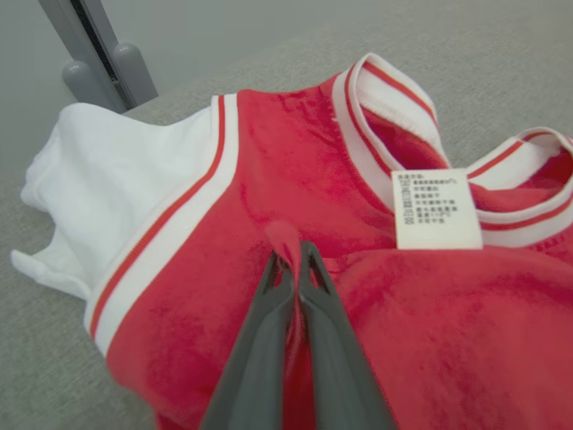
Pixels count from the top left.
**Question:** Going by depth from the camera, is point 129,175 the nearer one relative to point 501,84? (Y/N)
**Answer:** Y

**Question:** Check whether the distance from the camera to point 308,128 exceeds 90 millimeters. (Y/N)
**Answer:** Y

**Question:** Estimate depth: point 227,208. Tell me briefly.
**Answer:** The camera is 119 millimeters from point 227,208.

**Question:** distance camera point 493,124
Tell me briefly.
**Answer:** I'd say 176 millimeters.

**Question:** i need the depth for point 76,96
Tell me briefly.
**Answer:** 428 millimeters, roughly.

